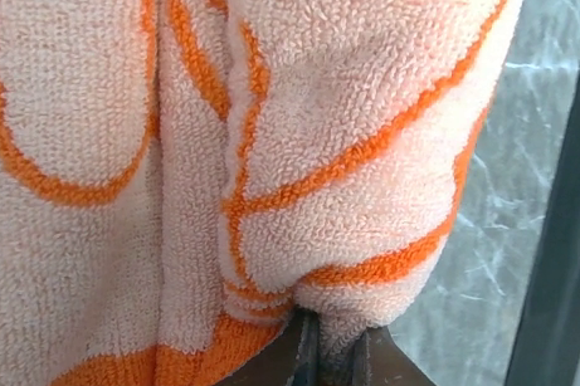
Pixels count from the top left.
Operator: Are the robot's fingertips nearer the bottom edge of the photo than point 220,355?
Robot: no
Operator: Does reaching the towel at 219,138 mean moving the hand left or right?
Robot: left
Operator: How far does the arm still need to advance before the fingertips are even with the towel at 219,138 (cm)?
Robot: 1.2
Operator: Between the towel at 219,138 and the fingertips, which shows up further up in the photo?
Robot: the towel at 219,138
